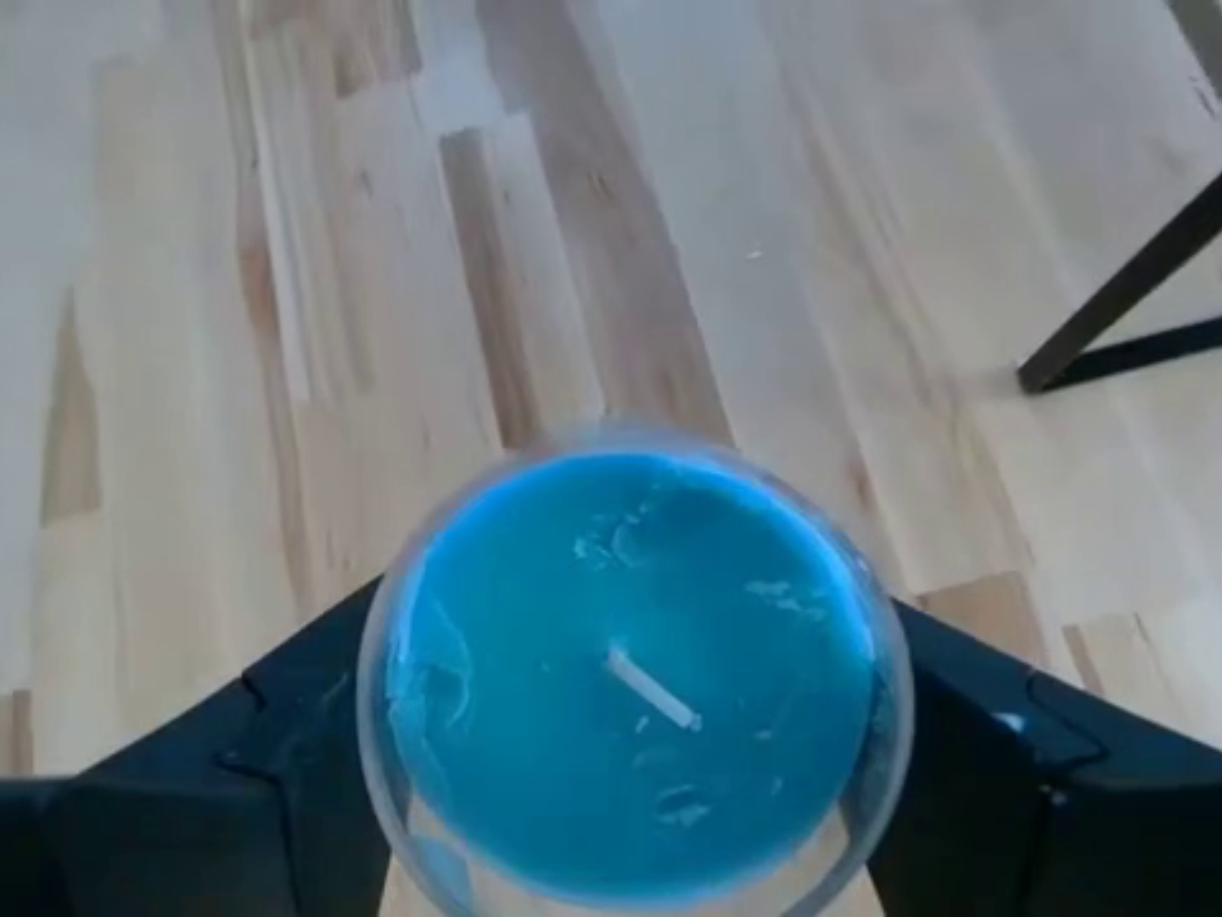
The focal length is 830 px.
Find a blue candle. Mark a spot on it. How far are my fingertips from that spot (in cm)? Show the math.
Where the fingertips would meet: pixel (622, 600), depth ≈ 10.9 cm
Blue candle: pixel (632, 648), depth ≈ 7.7 cm
Forward = object depth - fingertip depth = 7.7 - 10.9 = -3.2 cm
Right of the fingertips ≈ -0.2 cm
Down from the fingertips ≈ -0.1 cm
Total distance = sqrt(forward^2 + right^2 + down^2) = sqrt((-3.2)^2 + (-0.2)^2 + (-0.1)^2) = 3.2 cm
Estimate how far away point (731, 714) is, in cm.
7.6
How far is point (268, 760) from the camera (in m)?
0.059
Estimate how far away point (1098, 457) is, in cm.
29.4
